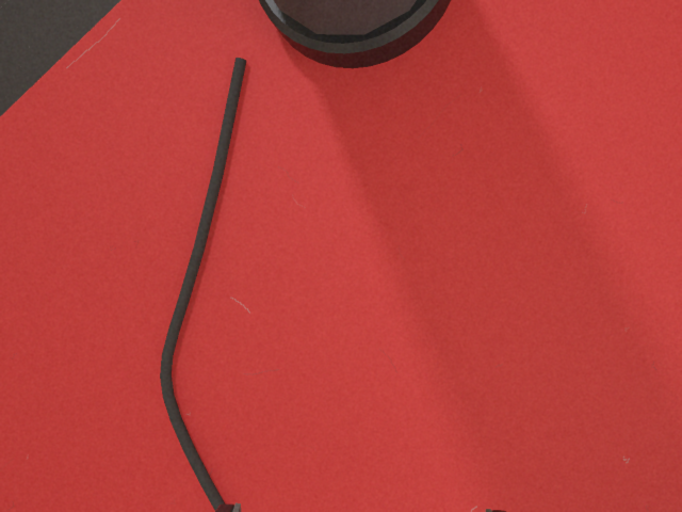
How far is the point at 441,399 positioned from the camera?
0.229 meters

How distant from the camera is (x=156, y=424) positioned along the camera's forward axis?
25.8 cm

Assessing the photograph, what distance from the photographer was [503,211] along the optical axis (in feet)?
0.740

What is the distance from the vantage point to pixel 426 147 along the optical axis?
23.3 centimetres

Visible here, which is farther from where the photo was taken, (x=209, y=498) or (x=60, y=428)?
(x=60, y=428)

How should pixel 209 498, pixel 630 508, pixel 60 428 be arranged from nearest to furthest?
pixel 630 508
pixel 209 498
pixel 60 428

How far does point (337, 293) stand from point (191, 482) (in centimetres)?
11.4

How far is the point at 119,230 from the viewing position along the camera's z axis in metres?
0.265

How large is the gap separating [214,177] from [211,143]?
1.9 centimetres

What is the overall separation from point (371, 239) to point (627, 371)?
0.381 feet

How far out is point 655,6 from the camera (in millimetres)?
215

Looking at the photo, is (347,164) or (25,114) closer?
(347,164)

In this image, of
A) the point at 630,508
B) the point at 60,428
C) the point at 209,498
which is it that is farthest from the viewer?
the point at 60,428

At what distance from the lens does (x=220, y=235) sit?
25.3cm

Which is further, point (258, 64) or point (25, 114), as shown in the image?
point (25, 114)

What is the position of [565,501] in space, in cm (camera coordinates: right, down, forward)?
(9.1, 9.9, 21.7)

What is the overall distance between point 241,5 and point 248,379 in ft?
0.575

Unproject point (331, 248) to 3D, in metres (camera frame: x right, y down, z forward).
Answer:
(-0.004, -0.004, 0.241)

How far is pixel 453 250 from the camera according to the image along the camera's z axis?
0.230 m

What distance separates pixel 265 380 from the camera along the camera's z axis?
0.808 feet

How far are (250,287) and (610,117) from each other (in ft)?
0.556

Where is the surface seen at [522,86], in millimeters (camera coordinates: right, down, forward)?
(76, -71, 225)

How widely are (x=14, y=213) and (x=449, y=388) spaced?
0.770ft
